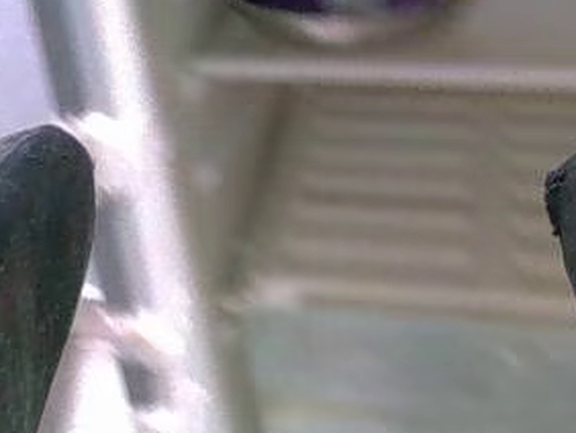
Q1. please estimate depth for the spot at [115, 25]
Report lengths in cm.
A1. 35.2 cm

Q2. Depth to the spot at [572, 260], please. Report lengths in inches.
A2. 3.8 in

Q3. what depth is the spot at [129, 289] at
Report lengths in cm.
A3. 44.4 cm

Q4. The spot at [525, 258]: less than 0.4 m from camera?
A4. No

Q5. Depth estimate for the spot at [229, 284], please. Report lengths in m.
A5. 0.538 m

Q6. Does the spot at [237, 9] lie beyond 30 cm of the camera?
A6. Yes

